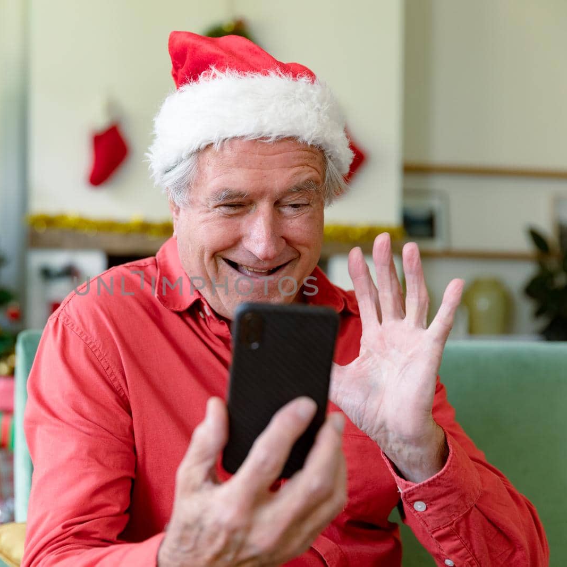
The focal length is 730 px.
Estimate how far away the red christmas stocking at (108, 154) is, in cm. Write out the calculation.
Endpoints: (112, 122), (107, 181)
Actual span ≈ 30.5 cm
Span in the image = √((112 - 107)² + (181 - 122)²) = 59 px
Distance from the camera = focal length × actual span / span in the image = 730 × 30.5 / 59 = 377.4 cm
